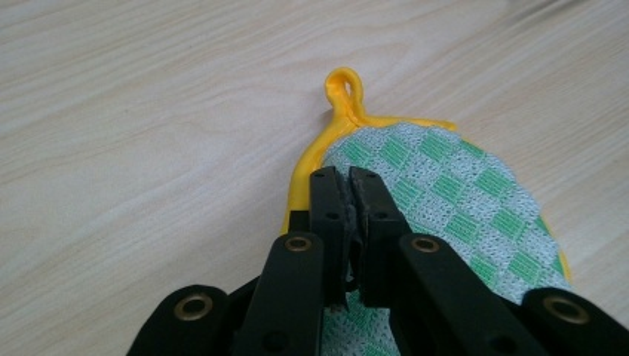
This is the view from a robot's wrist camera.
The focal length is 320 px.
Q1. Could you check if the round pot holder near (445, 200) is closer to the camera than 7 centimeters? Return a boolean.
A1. False

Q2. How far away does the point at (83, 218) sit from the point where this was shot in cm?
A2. 14.6 centimeters

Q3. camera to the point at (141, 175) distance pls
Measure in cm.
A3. 15.2 centimeters

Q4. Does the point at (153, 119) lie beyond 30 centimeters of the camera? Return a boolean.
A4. False

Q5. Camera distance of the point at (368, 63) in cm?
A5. 17.1 centimeters

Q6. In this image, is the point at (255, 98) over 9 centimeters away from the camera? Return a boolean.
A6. True

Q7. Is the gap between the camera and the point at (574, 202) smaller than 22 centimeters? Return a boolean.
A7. True

